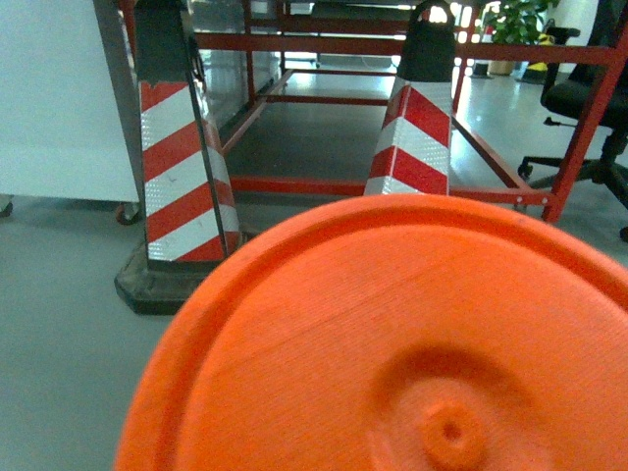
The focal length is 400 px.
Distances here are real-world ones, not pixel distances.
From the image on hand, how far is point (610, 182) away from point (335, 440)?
1.708 meters

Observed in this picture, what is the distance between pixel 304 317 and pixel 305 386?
1.6 centimetres

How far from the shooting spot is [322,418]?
0.264 feet

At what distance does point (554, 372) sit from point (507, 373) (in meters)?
0.011

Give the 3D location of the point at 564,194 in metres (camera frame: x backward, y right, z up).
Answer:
(-1.239, 0.767, 0.157)

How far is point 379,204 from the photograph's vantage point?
104mm

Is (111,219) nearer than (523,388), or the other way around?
(523,388)

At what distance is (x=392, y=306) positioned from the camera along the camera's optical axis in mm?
92

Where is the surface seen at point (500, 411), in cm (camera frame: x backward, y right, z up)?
(-7.8, 3.6, -3.3)

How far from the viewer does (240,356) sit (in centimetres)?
9.0

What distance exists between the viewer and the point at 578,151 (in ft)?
3.803

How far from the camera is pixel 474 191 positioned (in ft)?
4.103

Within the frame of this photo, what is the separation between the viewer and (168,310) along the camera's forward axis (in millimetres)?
907

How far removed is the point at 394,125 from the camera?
2.815 feet

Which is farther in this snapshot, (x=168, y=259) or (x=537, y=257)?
(x=168, y=259)

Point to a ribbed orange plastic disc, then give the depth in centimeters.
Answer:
(413, 353), 8.4 centimeters

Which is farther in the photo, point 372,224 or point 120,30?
point 120,30

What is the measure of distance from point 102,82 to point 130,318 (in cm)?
60.3
